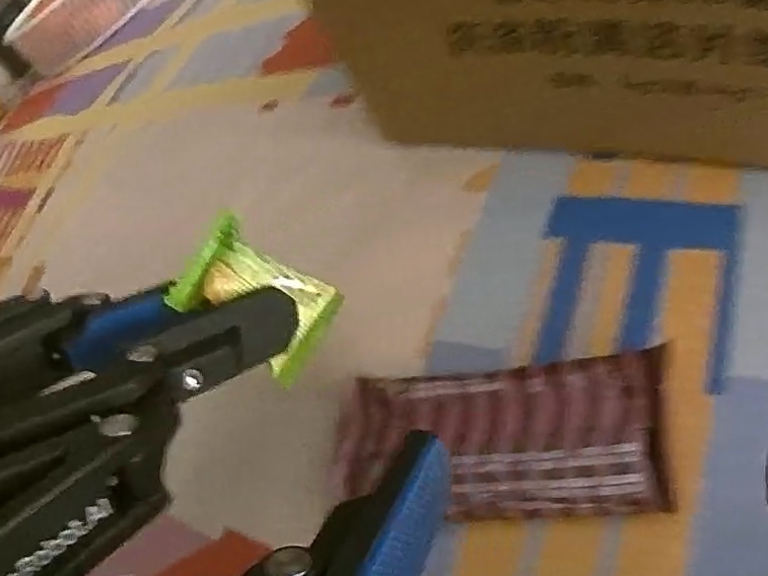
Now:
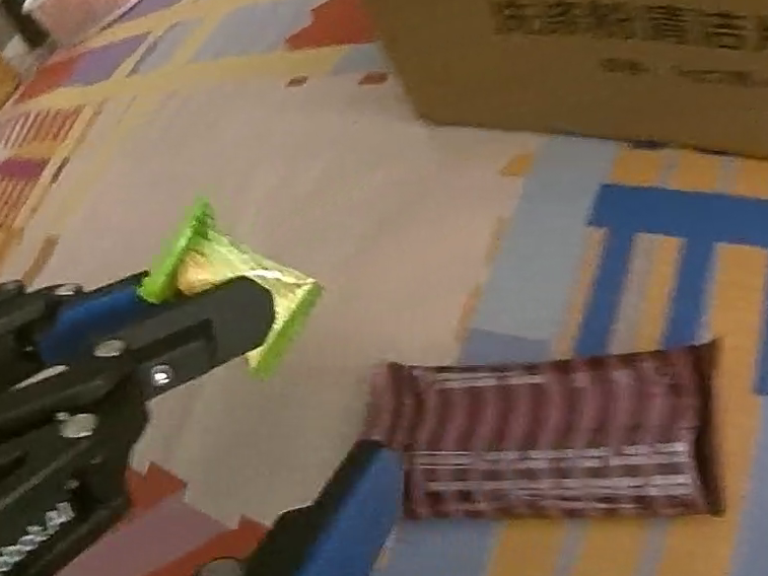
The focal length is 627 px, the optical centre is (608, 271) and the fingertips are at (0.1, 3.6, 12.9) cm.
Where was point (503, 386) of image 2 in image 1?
[465, 394]
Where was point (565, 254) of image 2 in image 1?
[523, 265]
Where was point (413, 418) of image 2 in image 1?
[381, 428]
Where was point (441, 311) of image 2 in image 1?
[407, 325]
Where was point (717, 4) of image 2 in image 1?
[656, 16]
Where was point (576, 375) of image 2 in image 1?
[533, 381]
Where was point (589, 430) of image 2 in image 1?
[546, 434]
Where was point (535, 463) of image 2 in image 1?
[494, 467]
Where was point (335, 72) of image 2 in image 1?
[307, 95]
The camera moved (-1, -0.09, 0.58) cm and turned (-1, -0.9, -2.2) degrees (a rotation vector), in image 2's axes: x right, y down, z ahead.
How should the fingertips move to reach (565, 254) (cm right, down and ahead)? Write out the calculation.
Same point in image 1: (523, 265)
Lens distortion: small
With the camera's turn undone = (523, 265) rotated by (1, 0.9, 2.2) degrees = (533, 251)
Shift in x = 533 − 565 = -32 px
Pixels from centre = 533 − 608 = -75 px
Depth = (focal length × move right − pixels from centre × move ahead) / shift = (627 × (-1) − (-75) × 0.58) / (-32) = (-627 − (-43.5)) / (-32) = -583.5 / (-32) = 18.2 cm
Right of the camera = (x − centre x) × depth / focal length = (565 − 608) × 18.2 / 627 = -1.2 cm
Down from the camera = (y − centre y) × depth / focal length = (254 − 271) × 18.2 / 627 = -0.5 cm
Offset = (right, down, depth) − fingertips = (-1.2, -0.5, 18.2) − (0.1, 3.6, 12.9) = (-1.3, -4.1, 5.3) cm
Is that point where the fingertips would close? no
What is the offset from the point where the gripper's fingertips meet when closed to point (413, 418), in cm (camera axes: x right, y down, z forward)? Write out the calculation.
Same point in image 1: (381, 428)
Lens distortion: too large to triangulate
Depth ≈ 15.2 cm
Right of the camera ≈ -5.0 cm
Down from the camera ≈ 3.8 cm
Offset = (right, down, depth) − fingertips = (-5.0, 3.8, 15.2) − (0.1, 3.6, 12.9) = (-5.1, 0.2, 2.3) cm
Is that point where the fingertips would close? no
